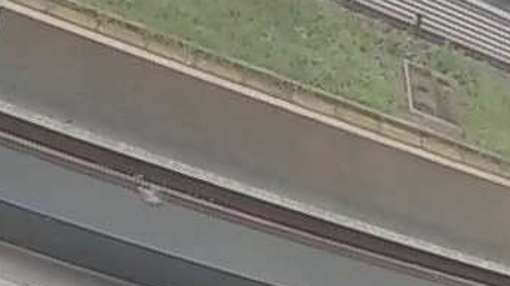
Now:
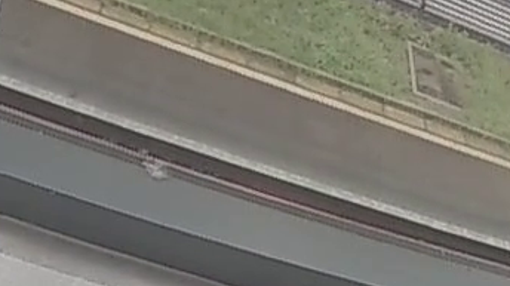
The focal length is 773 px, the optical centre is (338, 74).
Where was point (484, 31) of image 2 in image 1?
[479, 51]
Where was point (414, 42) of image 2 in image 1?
[410, 60]
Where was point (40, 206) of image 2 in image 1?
[35, 227]
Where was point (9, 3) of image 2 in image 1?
[5, 22]
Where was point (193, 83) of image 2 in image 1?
[188, 103]
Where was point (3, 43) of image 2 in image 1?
out of view
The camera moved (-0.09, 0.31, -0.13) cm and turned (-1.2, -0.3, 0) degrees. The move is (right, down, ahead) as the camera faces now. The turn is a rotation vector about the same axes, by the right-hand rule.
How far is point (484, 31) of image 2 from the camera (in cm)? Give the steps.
Same point in image 1: (479, 51)
Lens distortion: small
Corrected for the turn = (479, 51) rotated by (1.2, 0.3, 0) degrees = (483, 35)
Disparity in y = 35 - 31 = 4 px, too small to triangulate
Depth ~ 61.7 cm
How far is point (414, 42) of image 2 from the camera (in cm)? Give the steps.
Same point in image 1: (410, 60)
Lens distortion: small
Corrected for the turn = (410, 60) rotated by (1.2, 0.3, 0) degrees = (414, 44)
Disparity in y = 44 - 42 = 2 px, too small to triangulate
Depth ~ 61.9 cm
